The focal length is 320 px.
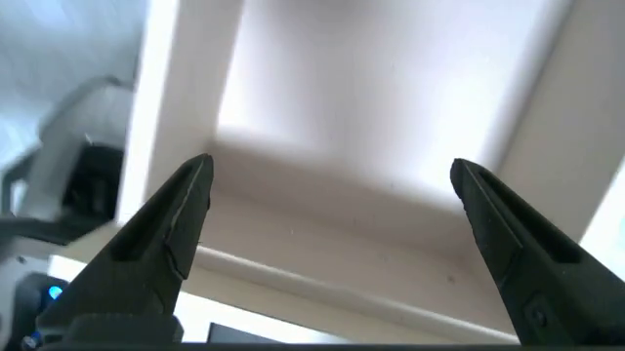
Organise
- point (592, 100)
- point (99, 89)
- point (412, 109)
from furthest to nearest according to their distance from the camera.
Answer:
point (99, 89), point (412, 109), point (592, 100)

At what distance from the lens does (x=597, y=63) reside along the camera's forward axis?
0.250 metres

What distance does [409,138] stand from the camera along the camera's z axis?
0.359 meters

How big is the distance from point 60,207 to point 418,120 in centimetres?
64.1

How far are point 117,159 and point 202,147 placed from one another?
307 mm

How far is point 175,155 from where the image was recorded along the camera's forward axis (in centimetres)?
30.0

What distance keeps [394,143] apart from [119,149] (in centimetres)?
47.6

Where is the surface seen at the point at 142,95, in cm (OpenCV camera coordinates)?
(-13.3, -6.4, 25.1)

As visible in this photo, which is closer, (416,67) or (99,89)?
(416,67)

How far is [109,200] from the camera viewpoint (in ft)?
2.035

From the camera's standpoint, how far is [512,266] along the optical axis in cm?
9.3

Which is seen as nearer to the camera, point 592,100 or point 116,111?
point 592,100

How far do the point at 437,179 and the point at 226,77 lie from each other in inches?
10.62

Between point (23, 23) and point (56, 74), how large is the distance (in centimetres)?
11.8

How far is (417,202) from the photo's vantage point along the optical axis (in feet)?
1.210

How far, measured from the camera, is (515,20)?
30.8cm

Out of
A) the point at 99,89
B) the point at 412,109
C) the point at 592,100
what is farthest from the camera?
the point at 99,89

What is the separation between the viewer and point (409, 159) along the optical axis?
0.365 m

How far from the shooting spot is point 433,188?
36.9 cm

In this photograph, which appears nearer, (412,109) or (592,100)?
(592,100)

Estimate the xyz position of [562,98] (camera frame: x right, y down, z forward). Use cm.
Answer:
(22.1, -6.7, 27.7)

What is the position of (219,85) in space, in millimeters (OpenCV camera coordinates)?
(-101, -100, 354)

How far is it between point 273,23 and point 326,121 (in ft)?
0.387
